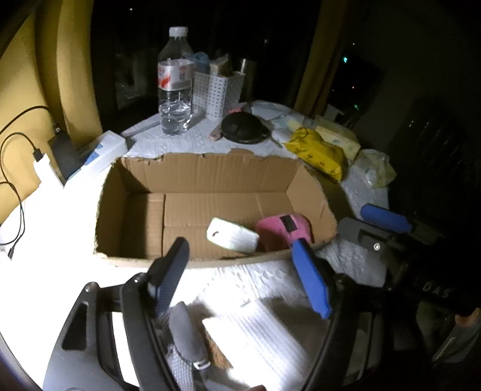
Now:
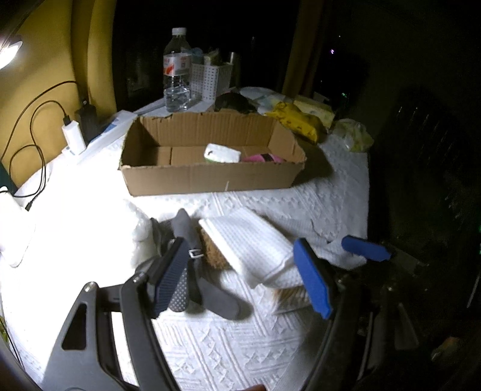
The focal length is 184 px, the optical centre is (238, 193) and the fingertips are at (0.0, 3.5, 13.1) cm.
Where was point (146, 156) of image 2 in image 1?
[132, 207]
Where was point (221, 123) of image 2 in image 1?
[230, 166]
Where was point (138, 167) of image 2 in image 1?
[117, 258]
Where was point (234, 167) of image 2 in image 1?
[249, 258]
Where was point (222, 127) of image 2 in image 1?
[231, 171]
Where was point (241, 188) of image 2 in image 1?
[254, 262]
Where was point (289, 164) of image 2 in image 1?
[318, 243]
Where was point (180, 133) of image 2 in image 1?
[175, 179]
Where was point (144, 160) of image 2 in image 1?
[129, 213]
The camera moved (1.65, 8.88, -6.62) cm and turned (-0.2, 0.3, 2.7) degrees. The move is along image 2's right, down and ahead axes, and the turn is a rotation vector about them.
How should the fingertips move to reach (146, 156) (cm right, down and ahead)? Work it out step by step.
Same point in image 1: (132, 207)
Lens distortion: too large to triangulate
Depth by eye ≈ 28.3 cm
Right of the camera ≈ -15.9 cm
Down from the camera ≈ -6.4 cm
From the fingertips = (right, down, depth) - fingertips = (-15.9, -6.4, 28.3) - (0.0, 3.5, 13.1) = (-15.9, -9.9, 15.2) cm
Would closing now pinch that exact spot? no
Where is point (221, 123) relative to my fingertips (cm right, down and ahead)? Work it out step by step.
Same point in image 1: (230, 166)
Lens distortion: too large to triangulate
Depth by eye ≈ 30.6 cm
Right of the camera ≈ -3.1 cm
Down from the camera ≈ -12.4 cm
From the fingertips = (right, down, depth) - fingertips = (-3.1, -12.4, 30.6) - (0.0, 3.5, 13.1) = (-3.1, -15.9, 17.5) cm
Would closing now pinch that exact spot? no
